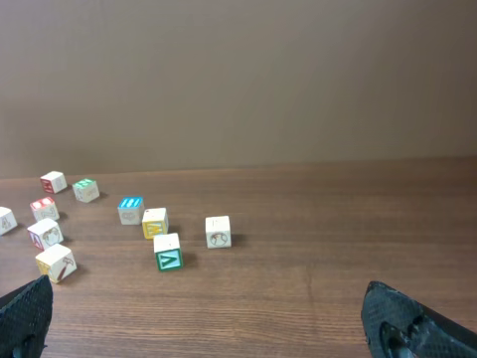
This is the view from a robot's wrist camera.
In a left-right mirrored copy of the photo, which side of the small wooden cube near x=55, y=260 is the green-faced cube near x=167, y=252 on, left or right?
Left
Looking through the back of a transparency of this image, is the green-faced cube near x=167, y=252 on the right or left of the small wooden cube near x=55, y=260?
Left
